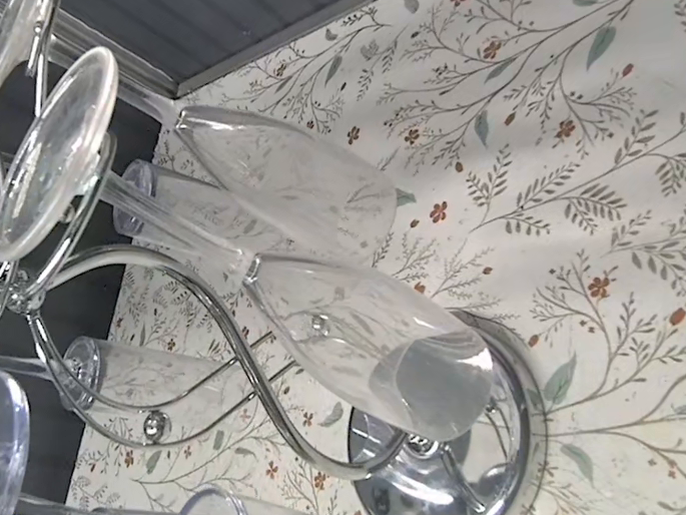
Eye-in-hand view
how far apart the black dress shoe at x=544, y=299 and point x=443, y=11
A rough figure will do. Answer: I'd need a view that shows the black dress shoe, and this one doesn't.
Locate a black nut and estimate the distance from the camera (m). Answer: This photo doesn't show any black nut.
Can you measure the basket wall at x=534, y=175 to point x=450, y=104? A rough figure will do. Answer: I don't see any basket wall in this image.
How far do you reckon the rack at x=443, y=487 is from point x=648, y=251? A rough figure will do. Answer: 0.19 m
